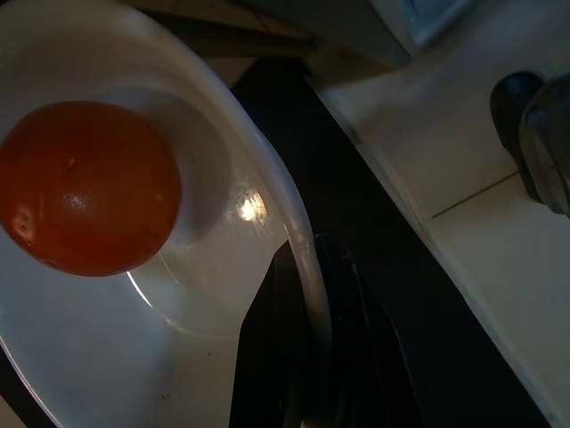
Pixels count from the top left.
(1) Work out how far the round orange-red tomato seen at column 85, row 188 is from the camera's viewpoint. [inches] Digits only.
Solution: 3.6
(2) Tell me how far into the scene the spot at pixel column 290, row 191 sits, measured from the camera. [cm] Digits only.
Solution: 6.9
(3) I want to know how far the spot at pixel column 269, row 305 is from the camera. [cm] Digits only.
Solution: 7.3
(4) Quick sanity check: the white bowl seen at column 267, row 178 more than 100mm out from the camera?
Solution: No
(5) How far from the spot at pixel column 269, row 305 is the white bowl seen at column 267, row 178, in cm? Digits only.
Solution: 2.5
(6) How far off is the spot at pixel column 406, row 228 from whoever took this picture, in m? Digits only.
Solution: 0.651
